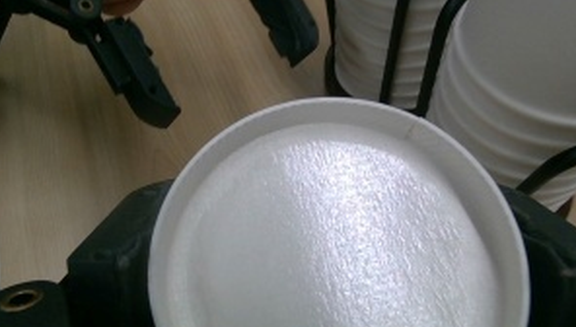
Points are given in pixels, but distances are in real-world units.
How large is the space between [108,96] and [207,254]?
31.1cm

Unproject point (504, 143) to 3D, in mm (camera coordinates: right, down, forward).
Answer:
(89, -8, 173)

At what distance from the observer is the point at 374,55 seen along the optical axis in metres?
0.258

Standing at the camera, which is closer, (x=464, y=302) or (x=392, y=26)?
(x=464, y=302)

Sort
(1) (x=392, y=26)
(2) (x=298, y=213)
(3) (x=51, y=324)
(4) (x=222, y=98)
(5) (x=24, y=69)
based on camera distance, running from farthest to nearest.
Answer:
(5) (x=24, y=69) > (4) (x=222, y=98) > (1) (x=392, y=26) > (2) (x=298, y=213) > (3) (x=51, y=324)

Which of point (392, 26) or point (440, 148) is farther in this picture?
point (392, 26)

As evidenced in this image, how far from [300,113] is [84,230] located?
257 mm

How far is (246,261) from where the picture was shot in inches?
2.99

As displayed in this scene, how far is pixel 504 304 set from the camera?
0.073m

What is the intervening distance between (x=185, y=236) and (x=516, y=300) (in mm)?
59

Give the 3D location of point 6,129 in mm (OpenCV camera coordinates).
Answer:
(-229, -28, 344)

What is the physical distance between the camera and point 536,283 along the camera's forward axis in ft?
0.245

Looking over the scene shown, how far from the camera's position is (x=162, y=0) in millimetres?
399

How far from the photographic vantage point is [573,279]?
0.223 ft

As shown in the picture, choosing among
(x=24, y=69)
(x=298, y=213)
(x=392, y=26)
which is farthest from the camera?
(x=24, y=69)

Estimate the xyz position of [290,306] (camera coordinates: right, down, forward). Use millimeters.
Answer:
(1, 25, 72)

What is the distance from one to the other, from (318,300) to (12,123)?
362mm

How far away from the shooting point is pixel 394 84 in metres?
0.271

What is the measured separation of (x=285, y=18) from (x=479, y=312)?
17.2 centimetres

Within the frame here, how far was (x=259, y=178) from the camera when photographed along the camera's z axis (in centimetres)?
8.3

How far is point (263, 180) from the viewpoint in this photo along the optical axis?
8.3 centimetres

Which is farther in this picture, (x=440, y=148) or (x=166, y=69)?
(x=166, y=69)

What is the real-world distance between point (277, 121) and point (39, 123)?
0.326 metres
